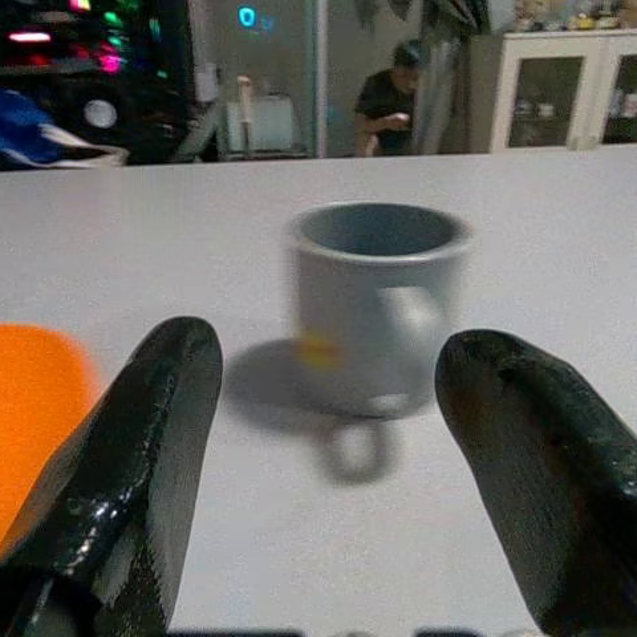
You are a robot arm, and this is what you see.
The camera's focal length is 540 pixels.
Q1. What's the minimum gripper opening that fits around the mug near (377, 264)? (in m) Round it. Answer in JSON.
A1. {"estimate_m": 0.07}

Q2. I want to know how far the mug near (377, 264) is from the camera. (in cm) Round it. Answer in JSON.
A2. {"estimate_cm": 21}

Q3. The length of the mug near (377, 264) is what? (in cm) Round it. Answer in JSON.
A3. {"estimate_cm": 11}

